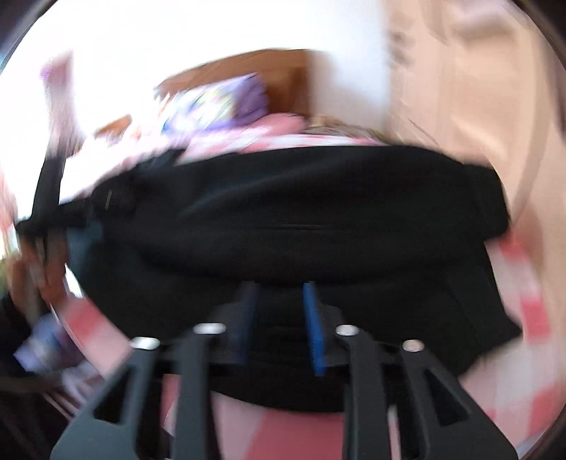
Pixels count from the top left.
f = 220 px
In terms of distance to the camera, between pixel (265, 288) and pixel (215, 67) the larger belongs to pixel (215, 67).
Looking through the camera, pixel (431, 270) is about 0.148m away.
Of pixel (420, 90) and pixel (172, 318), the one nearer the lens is pixel (172, 318).
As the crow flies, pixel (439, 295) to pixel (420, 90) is 0.929m.
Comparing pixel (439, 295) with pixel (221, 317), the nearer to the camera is pixel (221, 317).
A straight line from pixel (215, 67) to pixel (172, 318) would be 2.095m long.
